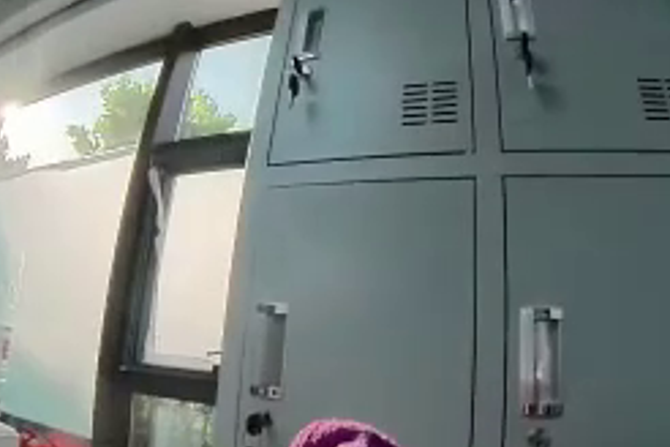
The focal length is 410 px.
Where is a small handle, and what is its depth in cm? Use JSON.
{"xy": [543, 322], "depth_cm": 38.7}
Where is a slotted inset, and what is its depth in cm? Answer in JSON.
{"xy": [668, 99], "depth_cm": 40.8}
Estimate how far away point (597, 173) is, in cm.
40.9
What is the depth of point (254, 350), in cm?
44.9
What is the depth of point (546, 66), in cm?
45.3
